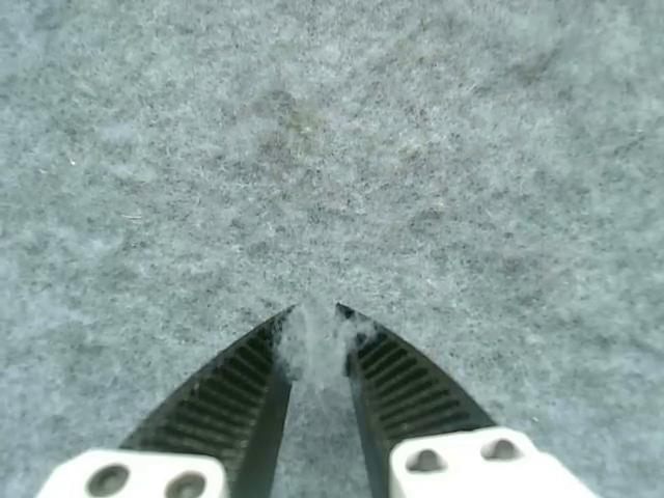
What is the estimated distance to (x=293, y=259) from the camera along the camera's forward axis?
0.140 m

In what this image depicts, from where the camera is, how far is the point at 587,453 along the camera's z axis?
0.131 meters

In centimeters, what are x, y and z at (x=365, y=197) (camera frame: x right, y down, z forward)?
(1.0, -1.5, 14.1)

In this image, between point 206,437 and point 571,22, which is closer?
point 206,437

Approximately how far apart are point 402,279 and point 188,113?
0.272ft

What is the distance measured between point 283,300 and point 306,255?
0.049 feet

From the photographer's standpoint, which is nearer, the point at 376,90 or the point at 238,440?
the point at 238,440

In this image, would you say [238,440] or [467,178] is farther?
[467,178]

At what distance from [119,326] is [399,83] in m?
0.112

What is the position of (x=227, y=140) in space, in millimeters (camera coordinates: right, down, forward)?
(-32, -32, 144)

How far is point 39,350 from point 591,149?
17.4 cm

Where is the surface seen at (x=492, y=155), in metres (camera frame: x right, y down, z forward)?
(0.048, -0.027, 0.140)

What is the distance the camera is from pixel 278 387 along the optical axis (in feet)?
0.362

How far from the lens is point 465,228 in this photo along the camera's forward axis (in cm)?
13.8

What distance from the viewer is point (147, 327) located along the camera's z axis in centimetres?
14.0

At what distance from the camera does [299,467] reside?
13.4cm

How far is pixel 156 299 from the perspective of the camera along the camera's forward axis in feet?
0.460

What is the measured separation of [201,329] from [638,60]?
154mm

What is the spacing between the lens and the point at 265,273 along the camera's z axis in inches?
5.50

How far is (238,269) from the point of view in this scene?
0.140 metres

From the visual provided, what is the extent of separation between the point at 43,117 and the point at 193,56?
0.168ft
